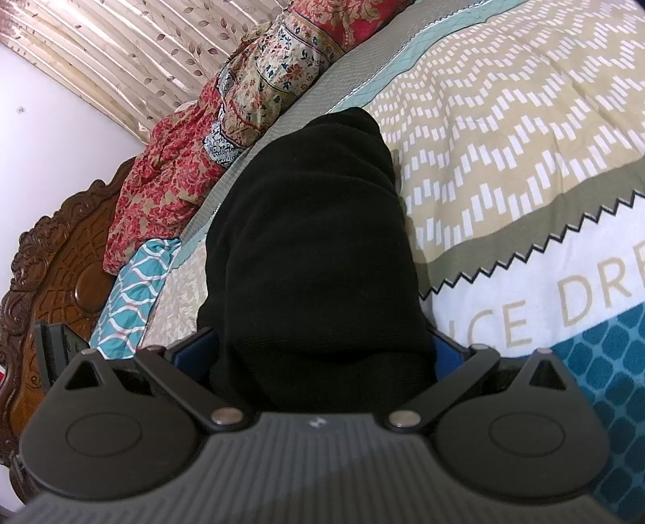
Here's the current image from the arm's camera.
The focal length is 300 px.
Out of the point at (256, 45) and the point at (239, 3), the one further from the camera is the point at (239, 3).
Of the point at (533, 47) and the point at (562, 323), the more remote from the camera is the point at (533, 47).
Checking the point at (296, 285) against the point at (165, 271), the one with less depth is the point at (296, 285).
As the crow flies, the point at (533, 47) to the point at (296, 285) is 25.7 centimetres.
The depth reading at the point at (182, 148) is 104.7 centimetres.
